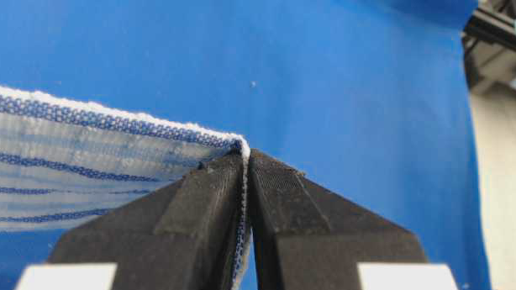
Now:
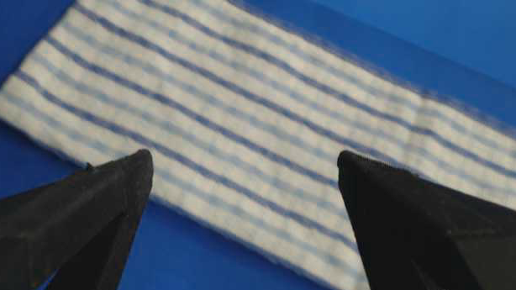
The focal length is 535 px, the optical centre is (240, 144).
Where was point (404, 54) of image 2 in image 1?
out of view
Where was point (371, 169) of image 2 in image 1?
on the gripper
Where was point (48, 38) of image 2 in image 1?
out of view
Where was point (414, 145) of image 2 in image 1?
out of view
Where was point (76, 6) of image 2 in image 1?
out of view
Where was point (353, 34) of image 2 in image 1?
out of view
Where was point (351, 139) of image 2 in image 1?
out of view
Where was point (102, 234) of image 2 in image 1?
on the gripper
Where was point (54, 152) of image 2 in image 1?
out of view
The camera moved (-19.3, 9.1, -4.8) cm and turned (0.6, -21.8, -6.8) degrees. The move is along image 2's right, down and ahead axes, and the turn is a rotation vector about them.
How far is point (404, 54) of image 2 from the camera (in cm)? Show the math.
Match in image 1: out of view, so can't triangulate
Depth by eye ~ 32.0 cm
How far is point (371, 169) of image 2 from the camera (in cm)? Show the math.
Match in image 1: it moves with the camera, so can't triangulate
Depth by eye ~ 13.9 cm
